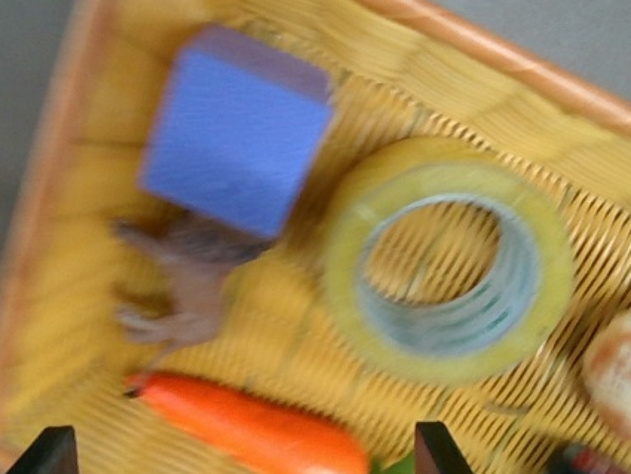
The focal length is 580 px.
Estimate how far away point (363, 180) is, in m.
0.26
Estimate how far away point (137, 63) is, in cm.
23.8
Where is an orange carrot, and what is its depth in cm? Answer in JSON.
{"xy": [297, 449], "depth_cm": 31.2}
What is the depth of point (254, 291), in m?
0.31
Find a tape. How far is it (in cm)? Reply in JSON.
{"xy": [465, 339], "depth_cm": 27.3}
